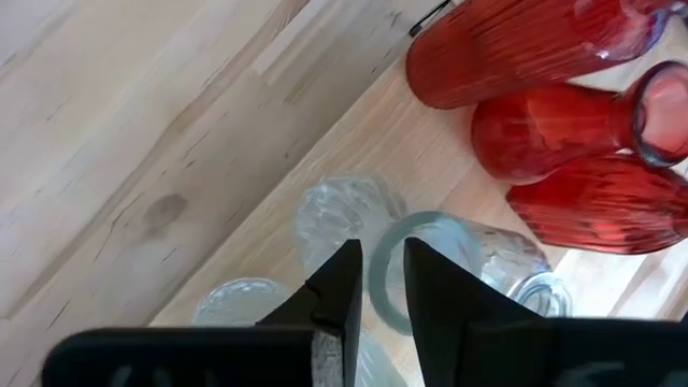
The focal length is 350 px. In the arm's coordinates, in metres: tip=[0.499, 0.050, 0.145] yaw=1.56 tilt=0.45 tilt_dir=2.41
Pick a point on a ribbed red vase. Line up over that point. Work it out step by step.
Ribbed red vase: at (607, 208)
Going straight down, the gripper lands at: (316, 220)
Gap right in the image ~ 0.151 m
Gap up in the image ~ 0.009 m
Image right, in the arm's axes = (cos(yaw), sin(yaw)) = (cos(1.56), sin(1.56)) = (0.011, 1.000)
Image up, in the arm's axes = (-sin(yaw), cos(yaw)) = (-1.000, 0.011)
Move = gap right * image right + gap up * image up = 0.151 * (0.011, 1.000) + 0.009 * (-1.000, 0.011) = (-0.007, 0.151) m
Goal = tip + move = (0.499, 0.050) + (-0.007, 0.151) = (0.492, 0.201) m
Length of the move = sqrt((-0.007)**2 + 0.151**2) = 0.151 m
Already lined up (within 0.02 m)? 0.151 >= 0.02, so no
